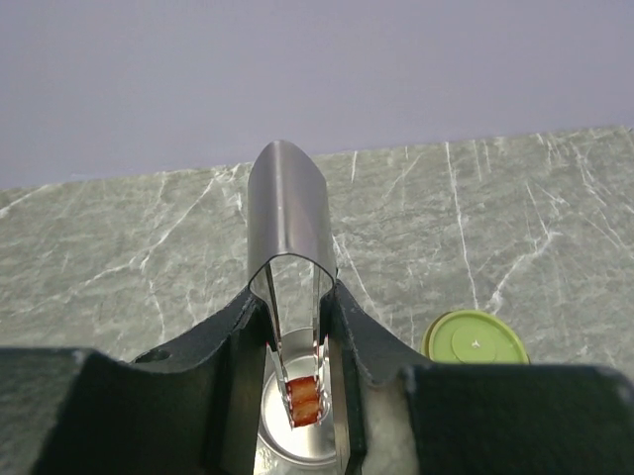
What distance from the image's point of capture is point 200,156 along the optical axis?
55.7 centimetres

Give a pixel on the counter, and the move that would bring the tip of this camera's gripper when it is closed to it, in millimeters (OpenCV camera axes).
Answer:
(545, 219), offset (324, -46, 383)

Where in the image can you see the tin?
(282, 449)

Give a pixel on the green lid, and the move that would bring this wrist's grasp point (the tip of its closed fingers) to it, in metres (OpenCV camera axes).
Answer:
(475, 341), offset (0.176, 0.090, 0.260)

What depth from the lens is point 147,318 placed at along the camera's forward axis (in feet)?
1.41

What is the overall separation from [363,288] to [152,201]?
1.004 feet

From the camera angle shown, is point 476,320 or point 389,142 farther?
point 389,142

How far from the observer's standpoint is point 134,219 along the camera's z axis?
0.51 metres

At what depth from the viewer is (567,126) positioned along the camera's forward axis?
2.099 ft

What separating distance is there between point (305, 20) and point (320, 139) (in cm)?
17.2

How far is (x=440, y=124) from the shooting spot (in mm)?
589

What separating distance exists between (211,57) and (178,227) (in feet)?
0.69

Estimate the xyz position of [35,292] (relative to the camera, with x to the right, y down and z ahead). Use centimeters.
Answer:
(-32.4, 6.1, 44.3)

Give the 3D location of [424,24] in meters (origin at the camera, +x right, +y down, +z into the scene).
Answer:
(0.130, -0.258, 0.459)

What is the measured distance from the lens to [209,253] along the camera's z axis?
18.93 inches

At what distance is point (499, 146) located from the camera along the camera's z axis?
2.010 feet

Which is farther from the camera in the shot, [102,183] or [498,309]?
[102,183]

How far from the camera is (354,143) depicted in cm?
59.0

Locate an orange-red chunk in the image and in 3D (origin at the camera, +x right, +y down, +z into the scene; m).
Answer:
[304,401], at (-0.005, 0.067, 0.161)

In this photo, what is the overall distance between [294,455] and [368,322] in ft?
1.04

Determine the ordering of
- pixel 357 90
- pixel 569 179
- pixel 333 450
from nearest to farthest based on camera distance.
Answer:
1. pixel 333 450
2. pixel 357 90
3. pixel 569 179
